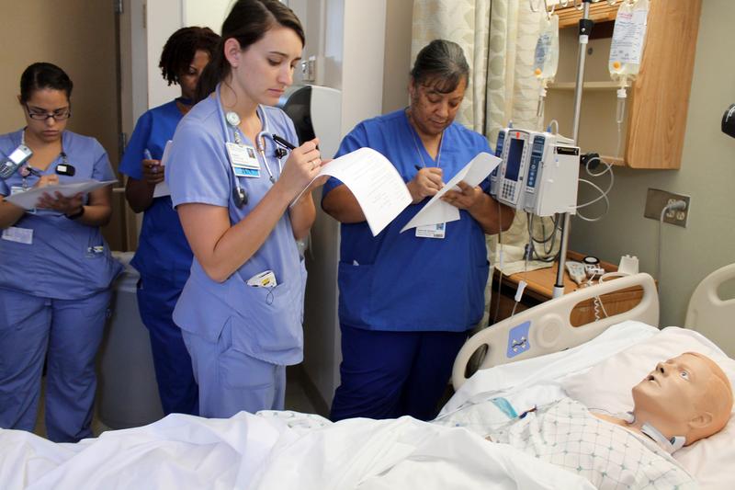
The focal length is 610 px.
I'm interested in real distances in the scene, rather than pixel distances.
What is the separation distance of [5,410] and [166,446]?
45.8 inches

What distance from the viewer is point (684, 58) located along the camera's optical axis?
2074mm

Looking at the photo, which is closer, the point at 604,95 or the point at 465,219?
the point at 465,219

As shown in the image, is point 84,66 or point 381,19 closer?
point 381,19

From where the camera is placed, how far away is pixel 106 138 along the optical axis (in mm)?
3572

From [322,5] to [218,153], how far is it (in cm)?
143

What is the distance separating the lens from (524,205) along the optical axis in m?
1.77

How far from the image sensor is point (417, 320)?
6.20 feet

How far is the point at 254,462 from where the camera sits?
3.85ft

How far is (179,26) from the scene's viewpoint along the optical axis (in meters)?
2.65

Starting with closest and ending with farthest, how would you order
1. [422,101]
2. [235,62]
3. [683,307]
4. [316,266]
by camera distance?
1. [235,62]
2. [422,101]
3. [683,307]
4. [316,266]

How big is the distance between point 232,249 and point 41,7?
8.59 feet

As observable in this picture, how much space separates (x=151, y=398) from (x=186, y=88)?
4.04ft

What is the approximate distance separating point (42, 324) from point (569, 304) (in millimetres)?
1740

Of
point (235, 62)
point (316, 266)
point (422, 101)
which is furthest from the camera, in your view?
point (316, 266)

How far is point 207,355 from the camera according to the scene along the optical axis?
144cm

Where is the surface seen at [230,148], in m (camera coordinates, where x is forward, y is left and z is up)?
(1.36, 0.31, 0.22)

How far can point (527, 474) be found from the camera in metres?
1.11

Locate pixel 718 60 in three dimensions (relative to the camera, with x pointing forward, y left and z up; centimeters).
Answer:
(200, -116, 61)

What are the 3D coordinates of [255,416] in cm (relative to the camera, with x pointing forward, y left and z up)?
(130, 24, -37)

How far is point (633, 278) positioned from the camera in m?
1.94

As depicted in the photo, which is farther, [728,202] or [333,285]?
[333,285]

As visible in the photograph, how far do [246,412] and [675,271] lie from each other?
163 centimetres
